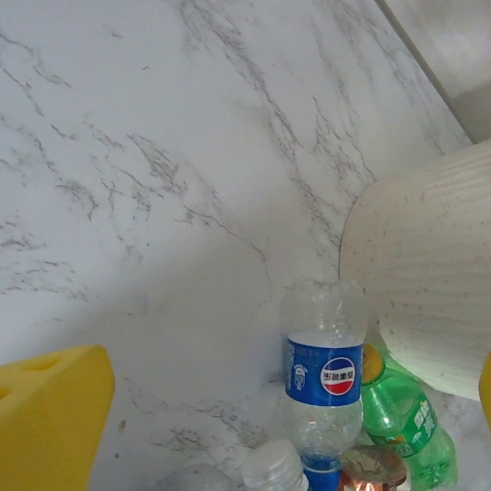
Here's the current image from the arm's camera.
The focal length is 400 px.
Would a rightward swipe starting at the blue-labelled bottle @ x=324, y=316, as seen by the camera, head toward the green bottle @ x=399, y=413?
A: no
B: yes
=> B
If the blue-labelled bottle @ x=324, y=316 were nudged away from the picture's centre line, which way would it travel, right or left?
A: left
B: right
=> B
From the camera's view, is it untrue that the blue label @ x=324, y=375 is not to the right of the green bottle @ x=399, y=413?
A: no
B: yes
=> A
